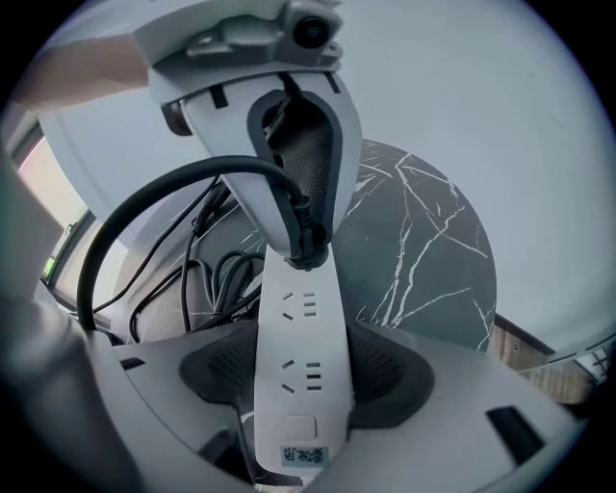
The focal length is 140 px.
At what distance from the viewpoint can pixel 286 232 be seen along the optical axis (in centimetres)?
7.7

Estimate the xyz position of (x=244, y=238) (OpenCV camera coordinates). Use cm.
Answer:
(-7.8, -1.3, 17.1)

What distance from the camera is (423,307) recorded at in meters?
0.097

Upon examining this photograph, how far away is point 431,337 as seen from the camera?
0.082m

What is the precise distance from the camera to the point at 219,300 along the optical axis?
116 millimetres

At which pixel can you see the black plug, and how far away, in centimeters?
(303,241), 8.7 centimeters

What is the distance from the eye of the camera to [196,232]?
184mm

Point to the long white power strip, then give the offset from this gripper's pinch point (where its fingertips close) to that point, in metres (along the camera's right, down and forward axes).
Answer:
(297, 336), offset (0.001, 0.000, -0.027)

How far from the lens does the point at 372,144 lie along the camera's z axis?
0.343 metres

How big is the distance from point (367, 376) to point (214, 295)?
13.9 centimetres

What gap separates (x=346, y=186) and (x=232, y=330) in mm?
104

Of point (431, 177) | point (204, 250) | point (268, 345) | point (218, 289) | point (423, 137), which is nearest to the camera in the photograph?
point (268, 345)

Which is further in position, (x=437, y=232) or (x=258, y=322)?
(x=437, y=232)

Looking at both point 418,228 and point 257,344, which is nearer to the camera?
point 257,344

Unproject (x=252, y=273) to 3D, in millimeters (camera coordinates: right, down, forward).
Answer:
(-55, 25, 137)

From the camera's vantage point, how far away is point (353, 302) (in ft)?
0.362

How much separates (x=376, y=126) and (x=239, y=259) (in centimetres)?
55.8

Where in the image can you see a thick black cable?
[137,201]

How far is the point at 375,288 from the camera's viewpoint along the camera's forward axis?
0.115 m

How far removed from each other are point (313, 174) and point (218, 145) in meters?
0.053
